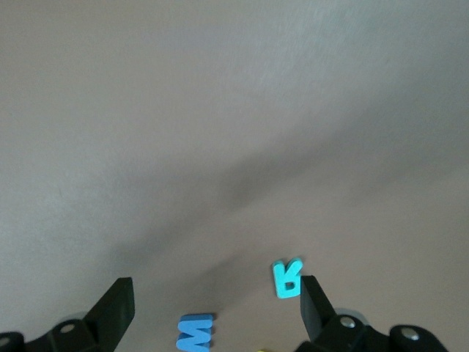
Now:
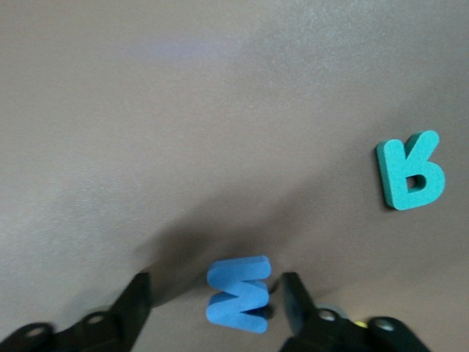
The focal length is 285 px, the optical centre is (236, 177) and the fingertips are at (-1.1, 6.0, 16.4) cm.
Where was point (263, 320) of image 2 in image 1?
[207, 349]
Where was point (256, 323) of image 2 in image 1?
[203, 350]
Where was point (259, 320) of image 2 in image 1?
[204, 349]
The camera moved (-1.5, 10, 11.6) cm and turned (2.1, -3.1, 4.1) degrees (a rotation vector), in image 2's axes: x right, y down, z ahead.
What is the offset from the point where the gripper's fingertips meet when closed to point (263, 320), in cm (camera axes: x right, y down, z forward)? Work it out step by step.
In image 1: (207, 349)
Lens distortion: small
Corrected for the turn = (207, 349) rotated by (-2.1, 3.1, -4.1) degrees = (235, 364)
Disparity in y = 364 − 320 = 44 px
Pixels from centre = 364 − 177 = 187 px
Depth = (focal length × move down − pixels from centre × move ahead) ÷ disparity = (285 × 10 − 187 × 11.6) ÷ 44 = (2850 − 2169.2) ÷ 44 = 680.8 ÷ 44 = 15.5 cm
Right of the camera = (x − centre x) × depth ÷ focal length = (263 − 236) × 15.5 ÷ 285 = 1.5 cm
Down from the camera = (y − centre y) × depth ÷ focal length = (320 − 177) × 15.5 ÷ 285 = 7.8 cm
From the fingertips = (right, down, depth) − fingertips = (1.5, 7.8, 15.5) − (-1.1, 6.0, 16.4) = (2.6, 1.8, -0.9) cm
Between the fingers? no
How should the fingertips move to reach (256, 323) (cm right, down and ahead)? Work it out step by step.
In image 1: (203, 350)
Lens distortion: too large to triangulate
Depth ≈ 14.6 cm
Right of the camera = (x − centre x) × depth ÷ focal length = (256 − 236) × 14.6 ÷ 285 = 1.0 cm
Down from the camera = (y − centre y) × depth ÷ focal length = (323 − 177) × 14.6 ÷ 285 = 7.5 cm
From the fingertips = (right, down, depth) − fingertips = (1.0, 7.5, 14.6) − (-1.1, 6.0, 16.4) = (2.1, 1.5, -1.8) cm
Between the fingers? maybe
